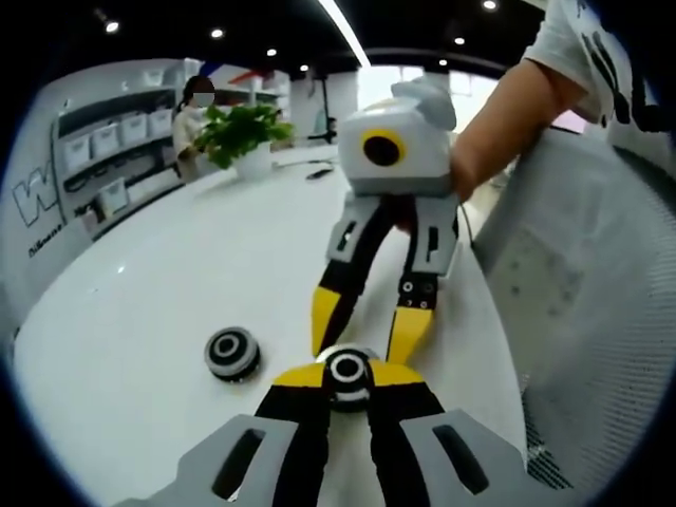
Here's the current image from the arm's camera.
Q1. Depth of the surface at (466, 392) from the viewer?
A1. 11.3 centimeters

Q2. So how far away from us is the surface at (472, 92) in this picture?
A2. 317.0 centimeters

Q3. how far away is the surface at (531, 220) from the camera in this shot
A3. 18.5 centimeters

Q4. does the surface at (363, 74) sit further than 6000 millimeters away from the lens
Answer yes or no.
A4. no

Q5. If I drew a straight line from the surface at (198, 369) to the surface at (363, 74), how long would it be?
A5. 531.6 centimeters

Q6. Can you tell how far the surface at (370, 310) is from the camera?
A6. 18.7 centimeters

